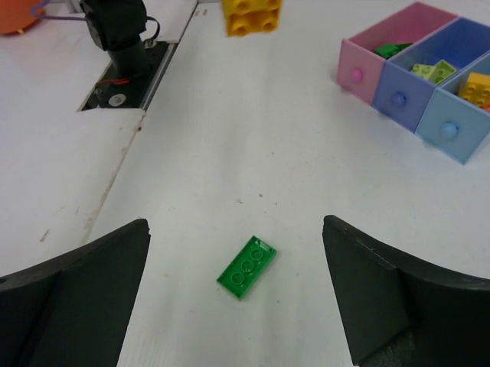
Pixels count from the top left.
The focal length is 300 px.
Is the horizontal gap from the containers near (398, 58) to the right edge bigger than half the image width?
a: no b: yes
a

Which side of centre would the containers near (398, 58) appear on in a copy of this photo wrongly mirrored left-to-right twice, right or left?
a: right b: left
a

